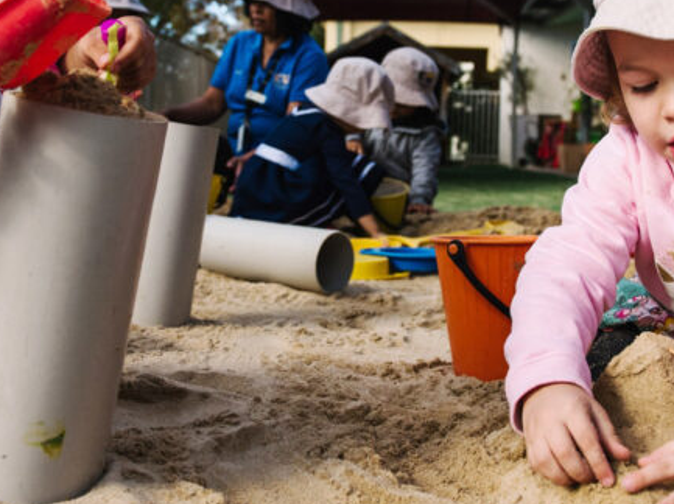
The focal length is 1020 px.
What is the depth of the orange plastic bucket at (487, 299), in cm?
215.4
